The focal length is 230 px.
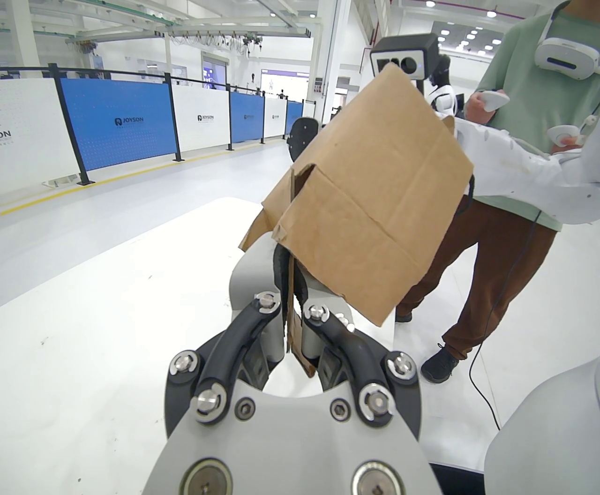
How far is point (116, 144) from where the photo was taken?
98.78 inches

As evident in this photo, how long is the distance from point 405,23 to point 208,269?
7737 millimetres

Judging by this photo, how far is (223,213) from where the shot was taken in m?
0.69

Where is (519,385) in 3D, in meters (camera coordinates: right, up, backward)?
(1.144, -0.663, -1.018)

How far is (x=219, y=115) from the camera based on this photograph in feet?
12.52

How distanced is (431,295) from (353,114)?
1.68m

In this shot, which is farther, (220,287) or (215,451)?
(220,287)

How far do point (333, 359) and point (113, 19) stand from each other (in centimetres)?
643.9

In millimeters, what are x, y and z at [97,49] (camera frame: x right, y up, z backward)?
(-3508, 3671, -3605)

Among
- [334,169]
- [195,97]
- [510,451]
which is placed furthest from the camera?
[195,97]

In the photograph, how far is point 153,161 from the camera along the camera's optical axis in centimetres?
315.0

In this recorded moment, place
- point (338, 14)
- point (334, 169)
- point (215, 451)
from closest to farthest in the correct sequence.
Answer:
point (215, 451) < point (334, 169) < point (338, 14)

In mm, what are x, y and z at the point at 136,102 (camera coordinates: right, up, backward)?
(-1861, 1801, -2561)

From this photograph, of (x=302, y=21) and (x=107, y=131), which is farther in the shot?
(x=302, y=21)

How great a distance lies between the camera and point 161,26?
4.21 meters

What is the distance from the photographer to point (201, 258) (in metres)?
0.49

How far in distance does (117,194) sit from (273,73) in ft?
18.35

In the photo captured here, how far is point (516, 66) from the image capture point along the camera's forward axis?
1.855 feet

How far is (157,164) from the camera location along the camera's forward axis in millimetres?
3098

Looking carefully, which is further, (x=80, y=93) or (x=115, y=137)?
(x=115, y=137)

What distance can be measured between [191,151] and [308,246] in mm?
4416

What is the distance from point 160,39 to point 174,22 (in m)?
0.48

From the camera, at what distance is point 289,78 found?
5765 mm
